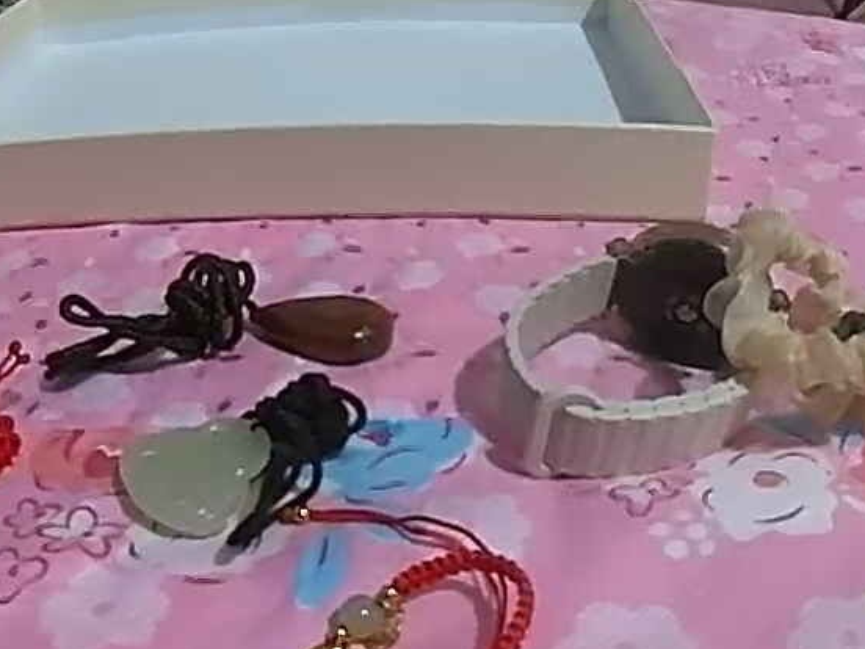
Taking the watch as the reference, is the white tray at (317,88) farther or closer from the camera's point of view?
farther

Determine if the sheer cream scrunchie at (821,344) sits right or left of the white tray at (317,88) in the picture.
right

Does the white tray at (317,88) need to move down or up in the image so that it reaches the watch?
down

